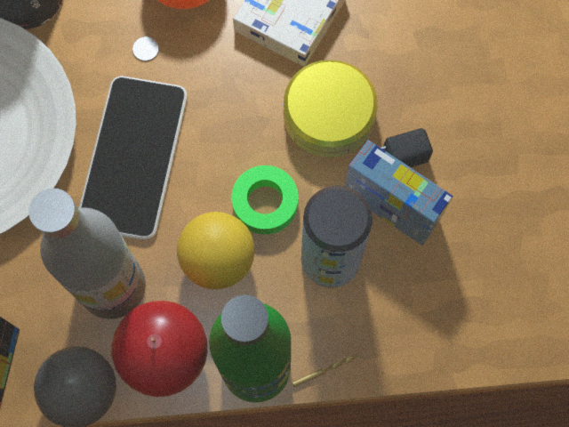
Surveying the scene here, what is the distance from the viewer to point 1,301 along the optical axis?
2.834 feet

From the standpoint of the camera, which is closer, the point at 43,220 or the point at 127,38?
the point at 43,220

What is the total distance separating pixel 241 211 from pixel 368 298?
0.446ft

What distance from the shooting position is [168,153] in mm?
894

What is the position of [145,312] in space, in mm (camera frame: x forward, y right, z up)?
(794, -113, -80)

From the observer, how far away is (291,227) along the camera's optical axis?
2.894ft

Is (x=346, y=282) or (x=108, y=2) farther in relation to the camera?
(x=108, y=2)

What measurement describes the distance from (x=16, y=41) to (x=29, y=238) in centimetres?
18.8

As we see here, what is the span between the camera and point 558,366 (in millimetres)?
846

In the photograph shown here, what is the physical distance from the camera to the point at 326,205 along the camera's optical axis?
2.453ft

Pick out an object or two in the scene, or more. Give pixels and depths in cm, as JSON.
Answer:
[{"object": "coin", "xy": [146, 49], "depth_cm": 93.1}]

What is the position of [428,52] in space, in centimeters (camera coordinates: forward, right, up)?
(93.1, 13.6, 15.3)

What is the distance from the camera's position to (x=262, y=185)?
2.921 feet

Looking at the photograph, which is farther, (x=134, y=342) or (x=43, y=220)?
(x=134, y=342)

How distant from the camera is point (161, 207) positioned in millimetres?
881

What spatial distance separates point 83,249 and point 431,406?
0.884 meters

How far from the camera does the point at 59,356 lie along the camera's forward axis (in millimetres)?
793

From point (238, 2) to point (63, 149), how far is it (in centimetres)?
22.2
